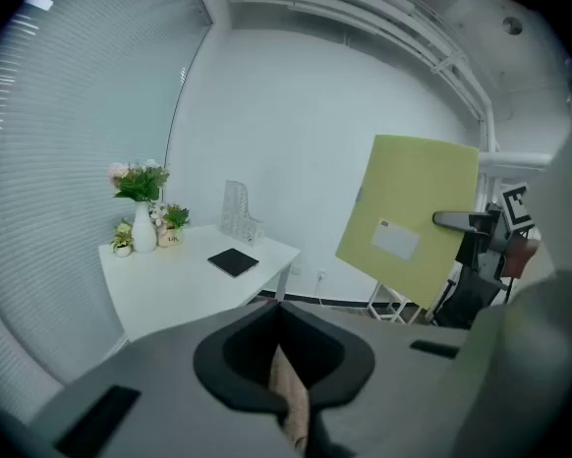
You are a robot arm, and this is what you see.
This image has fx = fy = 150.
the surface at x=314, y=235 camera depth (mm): 1268
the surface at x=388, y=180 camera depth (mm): 275
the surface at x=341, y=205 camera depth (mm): 1219
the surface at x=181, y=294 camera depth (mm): 341
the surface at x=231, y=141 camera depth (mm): 1039
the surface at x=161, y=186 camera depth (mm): 492
